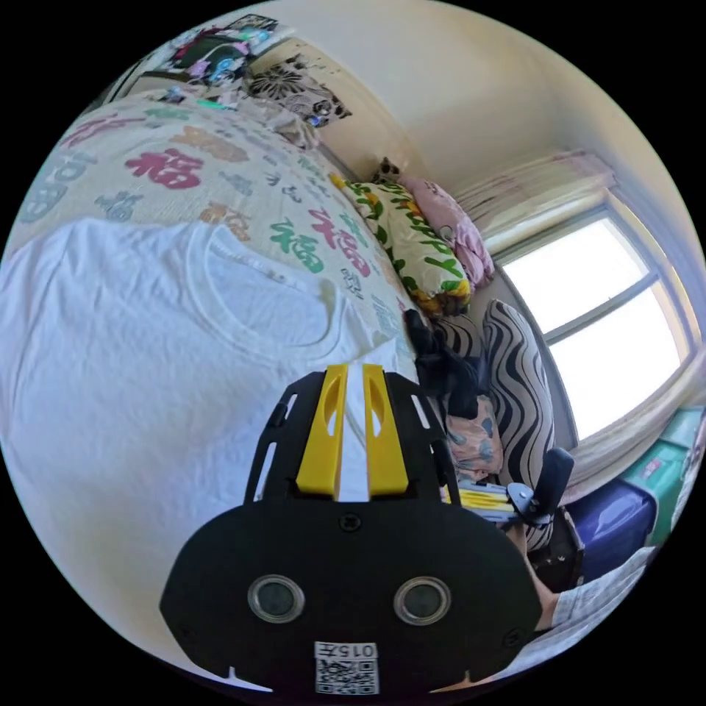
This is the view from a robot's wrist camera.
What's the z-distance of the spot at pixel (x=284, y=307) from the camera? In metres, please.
About 0.253 metres from the camera.
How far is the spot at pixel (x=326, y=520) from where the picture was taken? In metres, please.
That's 0.046 metres.
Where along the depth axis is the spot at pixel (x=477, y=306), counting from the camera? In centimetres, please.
It's about 120.9 centimetres away.
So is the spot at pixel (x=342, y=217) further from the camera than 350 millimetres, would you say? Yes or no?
Yes
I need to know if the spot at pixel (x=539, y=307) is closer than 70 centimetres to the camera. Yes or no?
No
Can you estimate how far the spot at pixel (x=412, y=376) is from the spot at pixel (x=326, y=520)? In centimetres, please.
Roughly 50.6 centimetres in a straight line.
